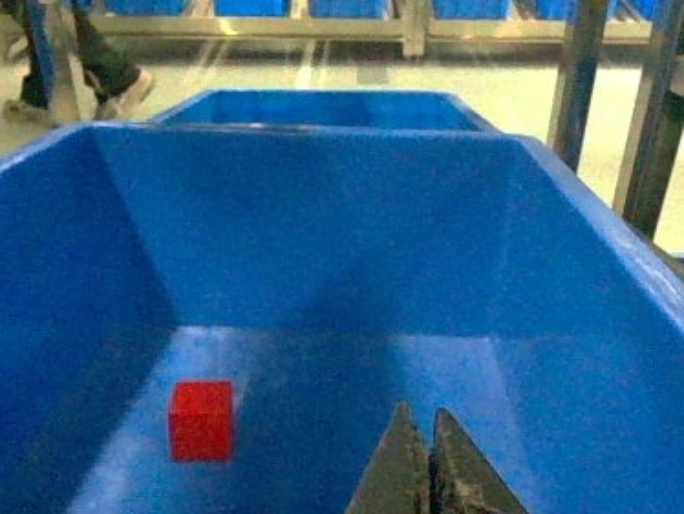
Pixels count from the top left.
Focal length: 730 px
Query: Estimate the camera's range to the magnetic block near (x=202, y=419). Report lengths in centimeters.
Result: around 44 cm
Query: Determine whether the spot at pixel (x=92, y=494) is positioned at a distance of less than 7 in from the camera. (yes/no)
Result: no
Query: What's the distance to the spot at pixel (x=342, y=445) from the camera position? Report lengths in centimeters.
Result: around 47 cm
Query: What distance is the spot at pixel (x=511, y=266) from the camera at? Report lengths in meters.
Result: around 0.54 m
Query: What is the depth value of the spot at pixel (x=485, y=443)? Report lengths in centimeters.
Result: around 47 cm
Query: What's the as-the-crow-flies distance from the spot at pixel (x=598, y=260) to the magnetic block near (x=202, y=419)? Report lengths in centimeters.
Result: around 24 cm
